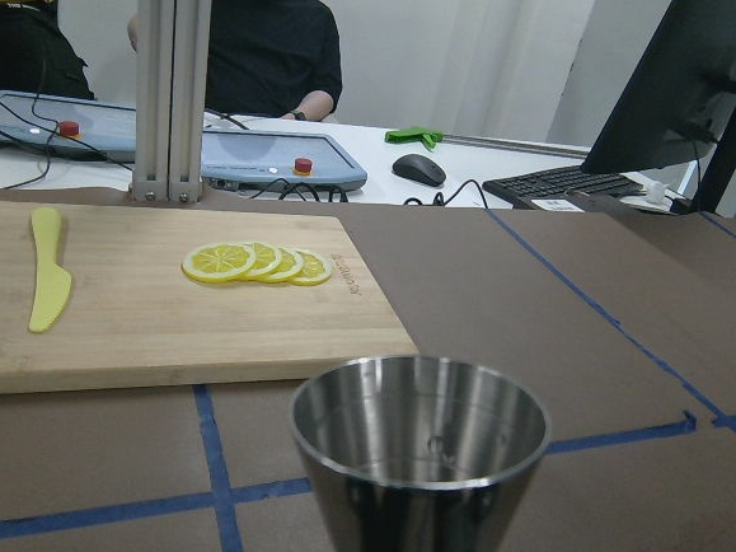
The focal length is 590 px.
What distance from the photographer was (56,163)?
0.891m

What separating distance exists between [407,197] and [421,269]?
0.482 metres

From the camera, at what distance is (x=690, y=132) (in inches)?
40.83

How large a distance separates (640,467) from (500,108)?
2339 mm

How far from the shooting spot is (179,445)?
340 mm

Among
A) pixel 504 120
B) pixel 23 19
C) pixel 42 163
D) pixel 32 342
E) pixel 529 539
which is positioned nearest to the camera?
pixel 529 539

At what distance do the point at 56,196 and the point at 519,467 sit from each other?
0.576 metres

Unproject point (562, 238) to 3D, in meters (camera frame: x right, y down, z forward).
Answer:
(0.244, -0.047, 0.748)

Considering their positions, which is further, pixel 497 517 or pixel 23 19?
pixel 23 19

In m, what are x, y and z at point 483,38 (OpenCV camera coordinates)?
(0.486, -0.998, 2.513)

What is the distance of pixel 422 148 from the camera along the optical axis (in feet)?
4.416

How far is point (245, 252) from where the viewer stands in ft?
1.623

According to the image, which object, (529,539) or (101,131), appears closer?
(529,539)

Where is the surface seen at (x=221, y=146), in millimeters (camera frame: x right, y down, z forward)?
(-251, -222, 1017)

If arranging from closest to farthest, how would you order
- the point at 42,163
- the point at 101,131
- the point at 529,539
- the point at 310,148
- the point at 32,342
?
1. the point at 529,539
2. the point at 32,342
3. the point at 42,163
4. the point at 101,131
5. the point at 310,148

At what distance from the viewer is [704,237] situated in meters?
0.862

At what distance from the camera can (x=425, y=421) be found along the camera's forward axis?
0.145 m

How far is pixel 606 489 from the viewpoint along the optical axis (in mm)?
380

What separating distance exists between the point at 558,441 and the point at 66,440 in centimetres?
31.3

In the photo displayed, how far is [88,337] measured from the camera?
1.249 feet

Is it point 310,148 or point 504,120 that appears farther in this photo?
point 504,120

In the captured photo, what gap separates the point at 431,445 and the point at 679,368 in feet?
1.535

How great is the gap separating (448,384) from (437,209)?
62.2 cm
